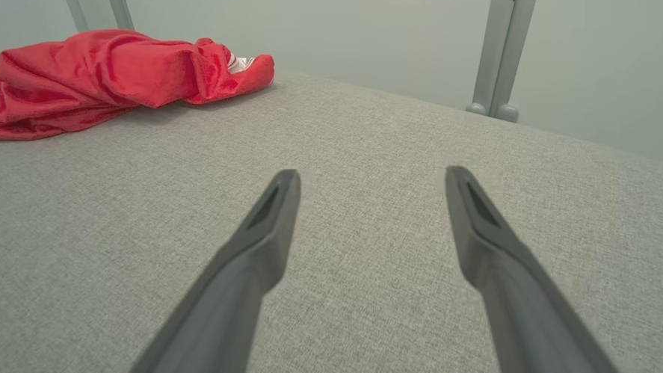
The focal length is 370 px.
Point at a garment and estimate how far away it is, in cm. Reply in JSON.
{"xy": [98, 80], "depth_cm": 34.7}
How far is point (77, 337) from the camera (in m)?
0.194
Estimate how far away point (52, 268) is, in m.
0.230
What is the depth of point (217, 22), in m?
0.861
